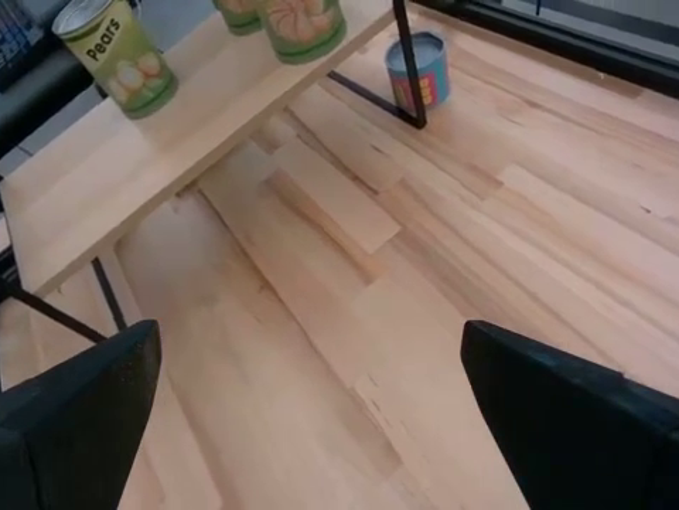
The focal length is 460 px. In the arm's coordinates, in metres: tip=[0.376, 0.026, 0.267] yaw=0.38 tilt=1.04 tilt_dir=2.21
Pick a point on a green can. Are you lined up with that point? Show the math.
Green can: pixel (98, 27)
Going straight down, the gripper lands at: (453, 501)
Error right in the image ~ -0.182 m
Error up in the image ~ 0.325 m
Image right, in the arm's axes = (cos(yaw), sin(yaw)) = (cos(0.38), sin(0.38)) = (0.929, 0.371)
Image up, in the arm's axes = (-sin(yaw), cos(yaw)) = (-0.371, 0.929)
Move = error right * image right + error up * image up = -0.182 * (0.929, 0.371) + 0.325 * (-0.371, 0.929) = (-0.290, 0.234) m
New position = tip + move = (0.376, 0.026) + (-0.290, 0.234) = (0.086, 0.260) m
Length of the move = sqrt((-0.290)**2 + 0.234**2) = 0.373 m
Lined up (within 0.02 m)? 0.373 >= 0.02, so no
